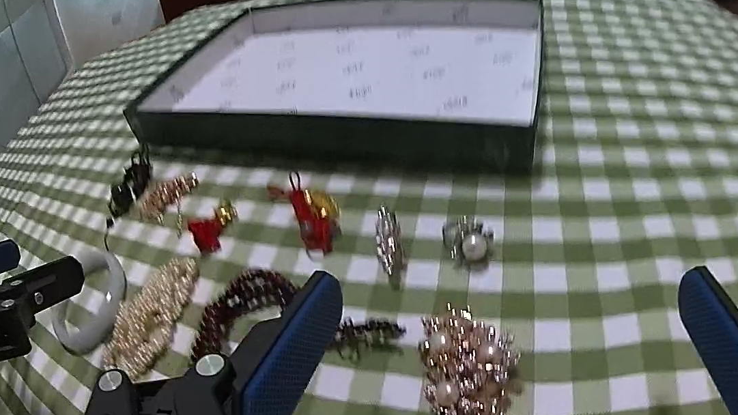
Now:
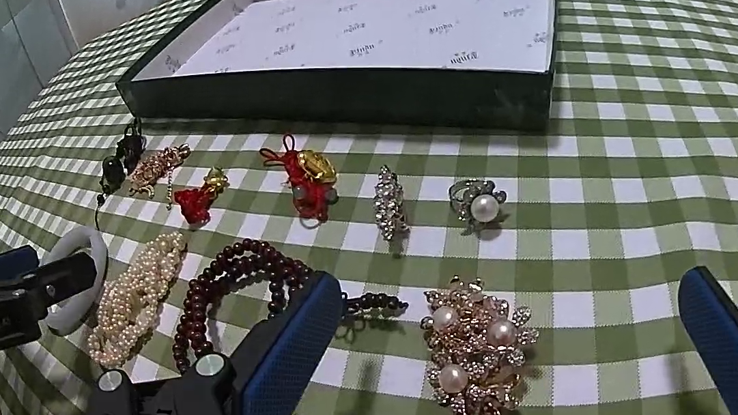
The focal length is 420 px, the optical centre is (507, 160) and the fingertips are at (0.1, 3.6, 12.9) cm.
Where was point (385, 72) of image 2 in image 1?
[384, 118]
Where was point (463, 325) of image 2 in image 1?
[455, 347]
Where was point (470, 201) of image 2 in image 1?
[461, 239]
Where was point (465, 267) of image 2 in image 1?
[457, 298]
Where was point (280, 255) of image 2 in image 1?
[289, 284]
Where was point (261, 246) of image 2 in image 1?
[271, 275]
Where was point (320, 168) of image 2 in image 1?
[324, 204]
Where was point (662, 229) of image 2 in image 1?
[633, 264]
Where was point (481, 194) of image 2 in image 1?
[471, 233]
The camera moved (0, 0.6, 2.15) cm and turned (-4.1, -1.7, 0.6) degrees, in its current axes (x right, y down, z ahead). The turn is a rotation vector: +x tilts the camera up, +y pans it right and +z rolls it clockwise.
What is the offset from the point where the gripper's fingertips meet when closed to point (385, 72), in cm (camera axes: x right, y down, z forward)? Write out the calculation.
Same point in image 1: (384, 118)
Lens distortion: too large to triangulate
Estimated depth: about 19.2 cm
Right of the camera: about -5.8 cm
Down from the camera: about -4.2 cm
From the fingertips = (right, down, depth) - fingertips = (-5.8, -4.2, 19.2) - (0.1, 3.6, 12.9) = (-5.9, -7.8, 6.3) cm
Between the fingers? no
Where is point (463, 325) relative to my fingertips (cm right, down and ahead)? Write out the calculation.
Same point in image 1: (455, 347)
Lens distortion: too large to triangulate
Estimated depth: about 12.6 cm
Right of the camera: about -1.4 cm
Down from the camera: about 5.3 cm
From the fingertips = (right, down, depth) - fingertips = (-1.4, 5.3, 12.6) - (0.1, 3.6, 12.9) = (-1.5, 1.7, -0.3) cm
Between the fingers? maybe
